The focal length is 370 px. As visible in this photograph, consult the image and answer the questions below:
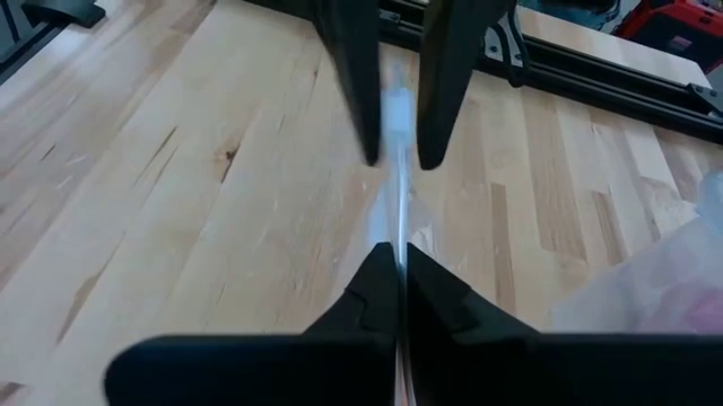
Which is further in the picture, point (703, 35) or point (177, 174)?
point (703, 35)

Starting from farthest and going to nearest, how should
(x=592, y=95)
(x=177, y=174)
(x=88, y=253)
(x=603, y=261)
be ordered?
(x=592, y=95), (x=603, y=261), (x=177, y=174), (x=88, y=253)

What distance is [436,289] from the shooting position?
0.247ft

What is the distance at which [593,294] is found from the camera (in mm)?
293

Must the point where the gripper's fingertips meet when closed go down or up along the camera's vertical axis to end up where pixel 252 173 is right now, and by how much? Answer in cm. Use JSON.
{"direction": "up", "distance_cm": 4.2}

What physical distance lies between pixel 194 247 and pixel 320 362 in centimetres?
23.7

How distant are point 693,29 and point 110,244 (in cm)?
267.7

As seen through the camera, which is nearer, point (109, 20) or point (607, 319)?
point (607, 319)

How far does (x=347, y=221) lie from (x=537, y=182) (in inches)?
7.63

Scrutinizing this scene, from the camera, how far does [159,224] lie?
0.249 meters

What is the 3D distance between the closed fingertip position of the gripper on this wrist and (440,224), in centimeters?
19.7

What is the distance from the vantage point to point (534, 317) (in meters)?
0.272

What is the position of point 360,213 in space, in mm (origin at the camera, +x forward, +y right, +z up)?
(288, 0, -8)

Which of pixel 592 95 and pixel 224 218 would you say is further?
pixel 592 95

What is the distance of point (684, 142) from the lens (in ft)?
1.441

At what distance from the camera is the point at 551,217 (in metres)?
0.330

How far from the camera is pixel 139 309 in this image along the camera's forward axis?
0.716 ft

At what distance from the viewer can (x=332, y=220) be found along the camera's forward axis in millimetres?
280

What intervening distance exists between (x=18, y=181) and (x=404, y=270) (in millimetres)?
288

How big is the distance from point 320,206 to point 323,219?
1.1cm

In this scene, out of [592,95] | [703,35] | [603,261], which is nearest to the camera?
[603,261]

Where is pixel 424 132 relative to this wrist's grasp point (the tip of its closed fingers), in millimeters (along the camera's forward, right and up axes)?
(0, 8, 39)

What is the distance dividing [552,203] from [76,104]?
41.2cm

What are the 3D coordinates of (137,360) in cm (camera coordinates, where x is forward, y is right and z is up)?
(3.4, -2.1, -1.5)

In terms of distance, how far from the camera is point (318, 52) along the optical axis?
1.249 feet

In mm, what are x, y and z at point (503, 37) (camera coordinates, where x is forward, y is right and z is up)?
(397, 154, 179)

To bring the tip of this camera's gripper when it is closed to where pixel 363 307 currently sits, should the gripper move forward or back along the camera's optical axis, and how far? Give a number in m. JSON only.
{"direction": "back", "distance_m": 0.042}
